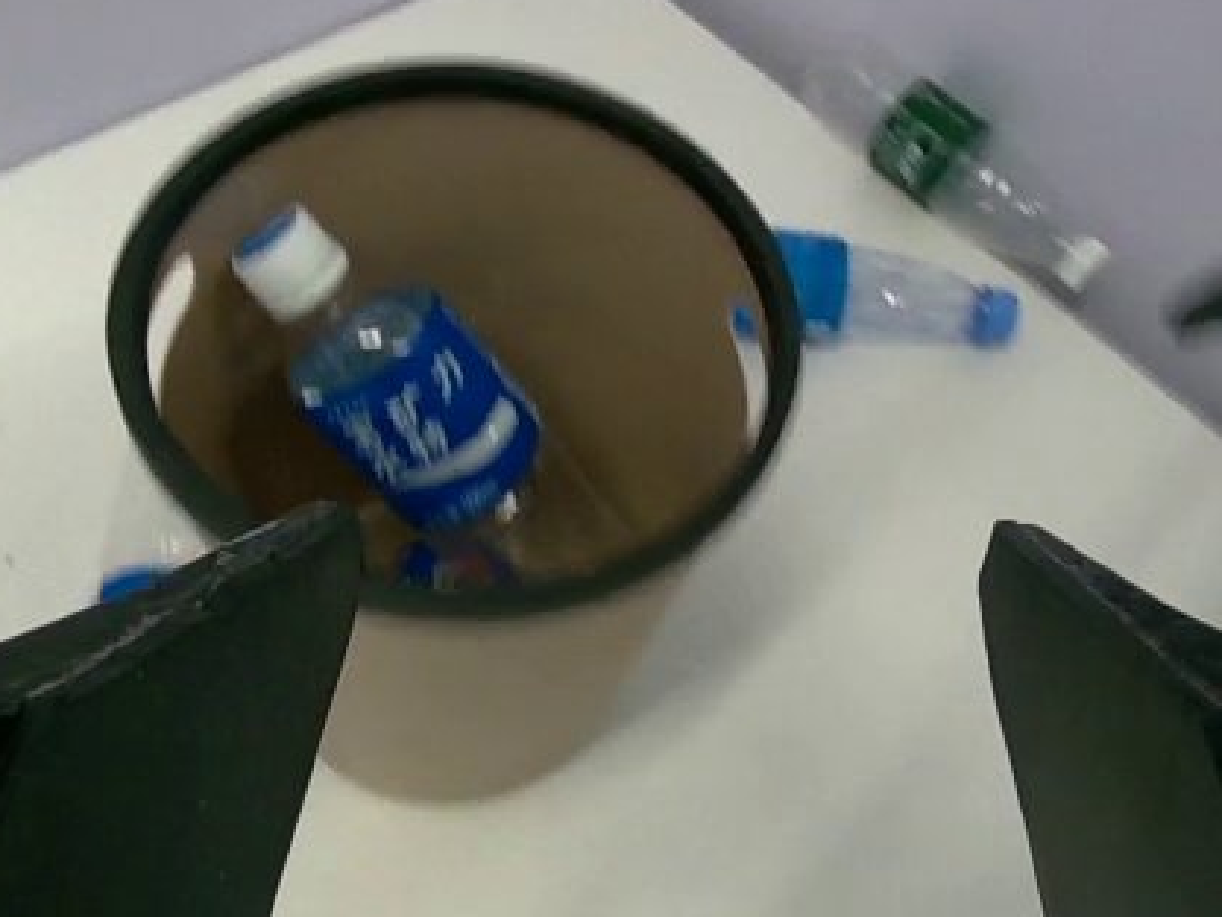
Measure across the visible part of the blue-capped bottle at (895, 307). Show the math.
Actual size ≈ 5.4 cm
Edges: (894, 341), (897, 253)
Size in pixels = sqrt((897 - 894)^2 + (341 - 253)^2) = 88 px
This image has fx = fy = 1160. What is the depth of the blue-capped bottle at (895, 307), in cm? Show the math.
Depth = focal length * actual size / size in pixels = 1160 * 5.4 / 88 = 71.2 cm
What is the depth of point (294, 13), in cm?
70.5
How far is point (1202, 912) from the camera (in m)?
0.083
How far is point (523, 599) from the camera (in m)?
0.290
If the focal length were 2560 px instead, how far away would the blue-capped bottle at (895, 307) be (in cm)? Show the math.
Depth = focal length * actual size / size in pixels = 2560 * 5.4 / 88 = 157.1 cm
